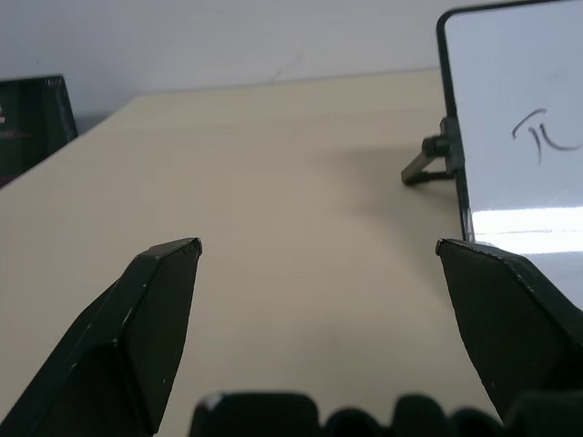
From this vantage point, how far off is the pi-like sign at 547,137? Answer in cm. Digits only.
20.0
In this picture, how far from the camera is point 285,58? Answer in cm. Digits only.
64.8
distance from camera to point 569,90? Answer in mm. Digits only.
199
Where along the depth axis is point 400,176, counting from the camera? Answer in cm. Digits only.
32.4
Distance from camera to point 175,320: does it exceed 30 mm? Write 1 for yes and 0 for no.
1
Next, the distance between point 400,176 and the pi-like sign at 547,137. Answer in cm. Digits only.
13.2
